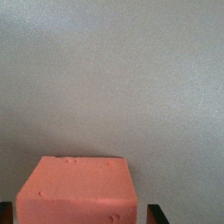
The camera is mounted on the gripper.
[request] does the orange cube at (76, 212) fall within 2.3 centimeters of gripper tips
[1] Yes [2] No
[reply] 2
